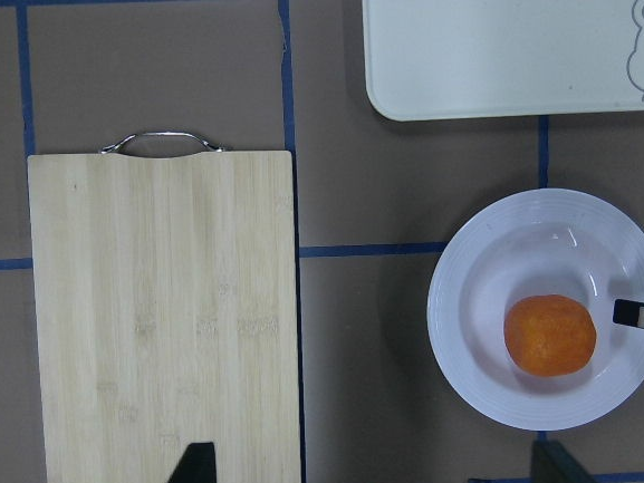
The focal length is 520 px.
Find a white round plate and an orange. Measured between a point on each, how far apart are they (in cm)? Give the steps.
White round plate: at (547, 240), depth: about 48.1 cm
Orange: at (550, 331), depth: about 43.6 cm
Difference in the image plane: about 8.1 cm
Depth difference = 48.1 - 43.6 = 4.5 cm
Straight-line distance = sqrt(difference in the image plane^2 + depth difference^2) = sqrt(8.1^2 + 4.5^2) = 9.3 cm
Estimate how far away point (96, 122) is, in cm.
47.8
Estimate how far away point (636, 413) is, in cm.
51.6
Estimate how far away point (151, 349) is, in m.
0.490
